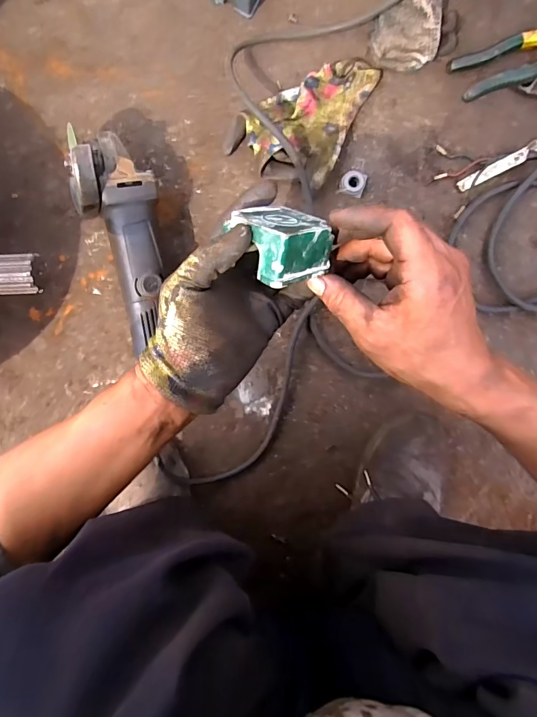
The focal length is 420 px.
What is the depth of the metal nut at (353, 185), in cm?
49.5
